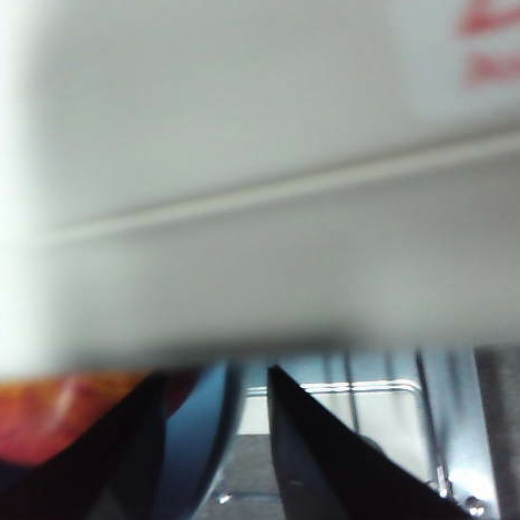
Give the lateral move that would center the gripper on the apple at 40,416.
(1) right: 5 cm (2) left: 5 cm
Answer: 2
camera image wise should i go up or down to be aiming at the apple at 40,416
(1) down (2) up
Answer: 1
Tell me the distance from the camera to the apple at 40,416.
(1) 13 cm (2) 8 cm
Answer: 1
